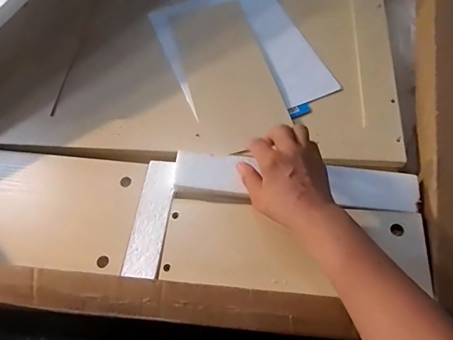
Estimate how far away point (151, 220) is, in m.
0.458
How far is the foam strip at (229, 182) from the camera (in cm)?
46.6
